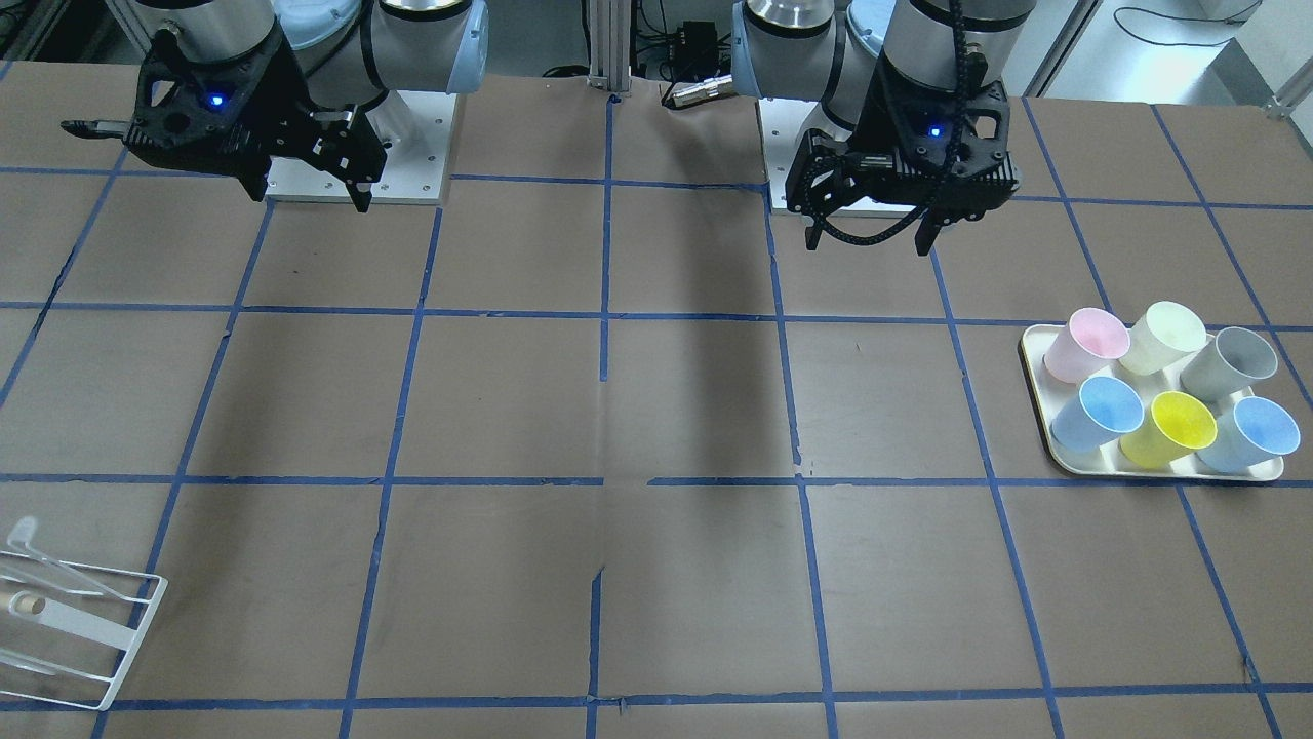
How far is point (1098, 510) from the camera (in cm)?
86.5
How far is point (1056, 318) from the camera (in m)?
0.99
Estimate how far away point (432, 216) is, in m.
1.04
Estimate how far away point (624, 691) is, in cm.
73.9
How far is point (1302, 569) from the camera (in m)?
0.83
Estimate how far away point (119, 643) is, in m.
0.71
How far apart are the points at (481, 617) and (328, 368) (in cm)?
38.0
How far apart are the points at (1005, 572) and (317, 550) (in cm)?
78.1
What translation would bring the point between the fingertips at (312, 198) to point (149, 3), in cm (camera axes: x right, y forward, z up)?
0.6, -20.9, 6.2
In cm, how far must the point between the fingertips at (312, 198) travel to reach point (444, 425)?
33.6
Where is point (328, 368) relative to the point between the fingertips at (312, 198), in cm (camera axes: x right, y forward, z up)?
-11.7, 28.5, -14.7
